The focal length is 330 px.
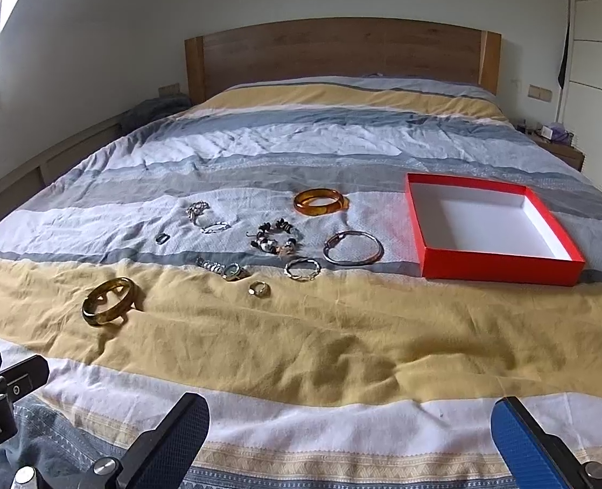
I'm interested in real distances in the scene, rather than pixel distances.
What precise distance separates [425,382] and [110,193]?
2.504 ft

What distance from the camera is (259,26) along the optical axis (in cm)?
167.0

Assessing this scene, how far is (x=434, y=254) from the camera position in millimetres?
314

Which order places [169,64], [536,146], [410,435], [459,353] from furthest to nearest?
[169,64]
[536,146]
[459,353]
[410,435]

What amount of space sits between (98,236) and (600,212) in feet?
3.095

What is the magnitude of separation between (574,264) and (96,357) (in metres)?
0.523

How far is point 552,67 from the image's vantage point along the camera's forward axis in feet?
4.674

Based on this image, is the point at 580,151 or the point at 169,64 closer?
the point at 580,151

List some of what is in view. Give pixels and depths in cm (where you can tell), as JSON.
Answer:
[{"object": "bed", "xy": [343, 343], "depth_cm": 27.1}, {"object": "beaded bracelet", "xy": [276, 238]}, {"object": "twisted silver bracelet", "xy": [301, 268]}, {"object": "red box", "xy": [553, 265], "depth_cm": 28.8}, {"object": "small ring", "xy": [260, 288]}, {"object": "orange bangle", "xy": [320, 202]}]

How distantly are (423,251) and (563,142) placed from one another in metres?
1.870

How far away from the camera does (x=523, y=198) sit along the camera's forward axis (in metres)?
0.446

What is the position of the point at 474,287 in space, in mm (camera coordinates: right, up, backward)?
(181, -41, -313)

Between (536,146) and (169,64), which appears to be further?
(169,64)

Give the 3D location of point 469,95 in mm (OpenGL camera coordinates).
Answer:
(781, 777, -1373)

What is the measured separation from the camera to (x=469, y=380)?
218 mm

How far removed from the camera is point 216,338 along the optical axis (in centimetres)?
28.0

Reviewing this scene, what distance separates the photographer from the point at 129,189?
688mm

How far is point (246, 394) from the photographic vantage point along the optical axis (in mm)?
233
